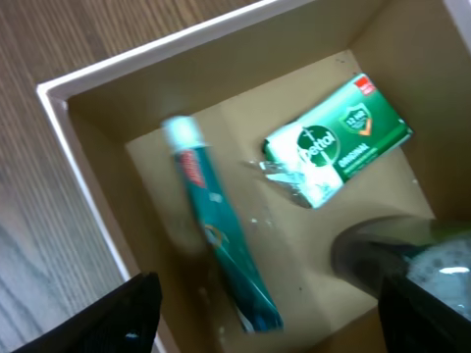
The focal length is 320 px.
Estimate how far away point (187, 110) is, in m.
0.210
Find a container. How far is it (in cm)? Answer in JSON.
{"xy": [240, 72], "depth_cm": 18.6}
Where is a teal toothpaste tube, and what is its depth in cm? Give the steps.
Pixel: (216, 216)
Endpoints: (174, 117), (266, 331)
Size in pixels = √((266 − 174)² + (331 − 117)²) = 233 px
Actual size ≈ 14.7 cm
Depth = focal length × actual size / size in pixels = 320 × 14.7 / 233 = 20.2 cm
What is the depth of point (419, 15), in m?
0.170
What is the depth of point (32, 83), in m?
0.209
